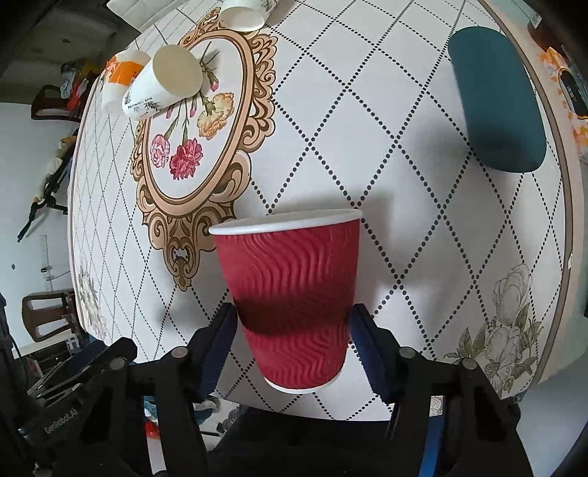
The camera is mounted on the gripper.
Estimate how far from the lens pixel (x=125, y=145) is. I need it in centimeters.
23.9 cm
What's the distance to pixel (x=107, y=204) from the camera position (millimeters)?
262 mm
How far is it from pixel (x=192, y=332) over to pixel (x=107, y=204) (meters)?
0.246 m
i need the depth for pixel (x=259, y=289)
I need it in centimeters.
10.5 cm
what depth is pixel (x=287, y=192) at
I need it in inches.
6.8 in
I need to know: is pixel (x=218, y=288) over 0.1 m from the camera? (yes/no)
yes
